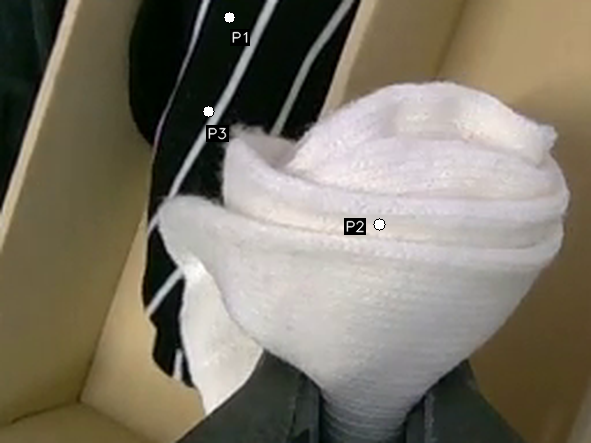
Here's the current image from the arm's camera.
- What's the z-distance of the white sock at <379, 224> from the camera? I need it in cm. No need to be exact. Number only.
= 10
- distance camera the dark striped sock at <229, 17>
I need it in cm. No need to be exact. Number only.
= 17
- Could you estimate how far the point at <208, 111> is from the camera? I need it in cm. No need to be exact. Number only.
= 17
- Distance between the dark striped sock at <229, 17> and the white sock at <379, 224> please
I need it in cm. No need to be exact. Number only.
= 8
